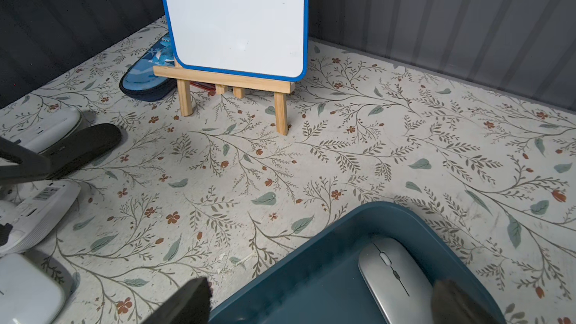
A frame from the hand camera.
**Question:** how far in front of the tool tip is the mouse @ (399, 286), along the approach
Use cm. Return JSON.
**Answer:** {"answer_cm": 10.6}

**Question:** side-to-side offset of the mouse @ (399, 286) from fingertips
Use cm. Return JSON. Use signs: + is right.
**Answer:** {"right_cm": 7.3}

